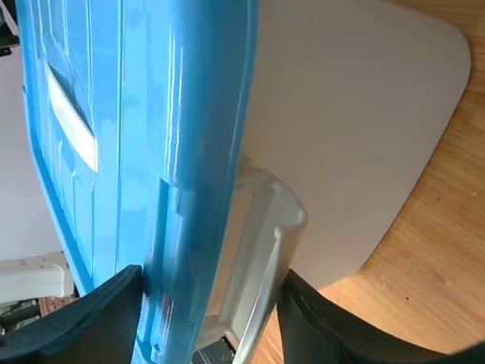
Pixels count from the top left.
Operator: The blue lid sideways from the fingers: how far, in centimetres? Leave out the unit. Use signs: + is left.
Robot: +2
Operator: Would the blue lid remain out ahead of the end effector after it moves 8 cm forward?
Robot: no
